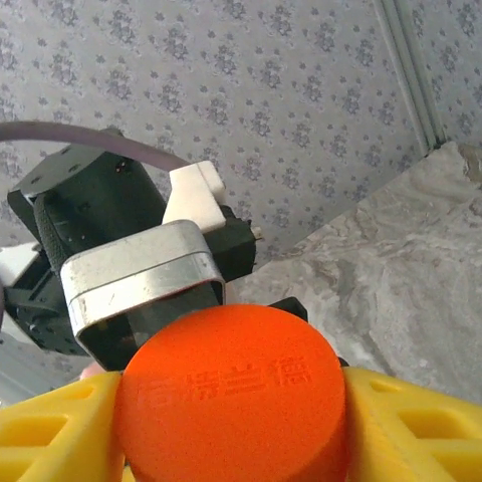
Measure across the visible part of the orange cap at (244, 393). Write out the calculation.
Real size ≈ 4.7 cm
Opposite edges: (116, 393), (344, 393)
Apparent size = 344 - 116 = 228 px
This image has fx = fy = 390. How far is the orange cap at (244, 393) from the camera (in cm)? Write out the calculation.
Distance = focal length * real size / apparent size = 390 * 4.7 / 228 = 8.0 cm
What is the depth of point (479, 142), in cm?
71.4
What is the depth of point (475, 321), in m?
0.481
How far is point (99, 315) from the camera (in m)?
0.097
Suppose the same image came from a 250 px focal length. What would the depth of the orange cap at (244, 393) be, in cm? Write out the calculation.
Distance = focal length * real size / apparent size = 250 * 4.7 / 228 = 5.2 cm
